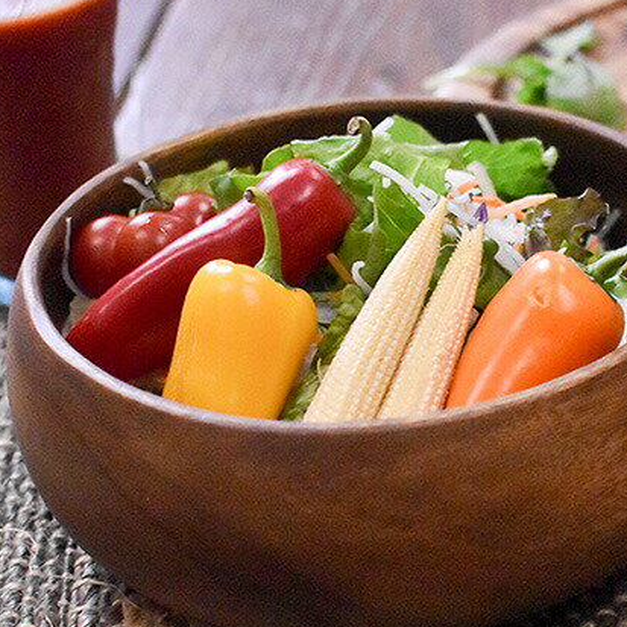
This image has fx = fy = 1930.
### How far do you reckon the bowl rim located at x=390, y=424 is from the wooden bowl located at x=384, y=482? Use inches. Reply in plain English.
The bowl rim located at x=390, y=424 and the wooden bowl located at x=384, y=482 sit about 0.7 inches from each other.

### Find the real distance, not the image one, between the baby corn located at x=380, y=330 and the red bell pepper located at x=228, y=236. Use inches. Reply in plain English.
The vector from the baby corn located at x=380, y=330 to the red bell pepper located at x=228, y=236 has a length of 2.8 inches.

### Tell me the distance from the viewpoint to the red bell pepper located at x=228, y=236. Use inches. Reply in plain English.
The depth of the red bell pepper located at x=228, y=236 is 26.2 inches.

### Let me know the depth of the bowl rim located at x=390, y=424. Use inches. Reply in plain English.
The bowl rim located at x=390, y=424 appears at a camera distance of 21.8 inches.

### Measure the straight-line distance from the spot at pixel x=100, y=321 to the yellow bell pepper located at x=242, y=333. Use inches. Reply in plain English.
The actual distance between the spot at pixel x=100, y=321 and the yellow bell pepper located at x=242, y=333 is close to 2.3 inches.

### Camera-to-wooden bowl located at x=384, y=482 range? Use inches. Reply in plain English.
The wooden bowl located at x=384, y=482 has a depth from the camera of 21.9 inches.

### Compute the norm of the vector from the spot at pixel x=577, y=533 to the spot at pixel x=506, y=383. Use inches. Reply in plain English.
A straight line from the spot at pixel x=577, y=533 to the spot at pixel x=506, y=383 would be 2.3 inches long.

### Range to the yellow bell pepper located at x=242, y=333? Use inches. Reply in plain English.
The yellow bell pepper located at x=242, y=333 is at a depth of 24.5 inches.

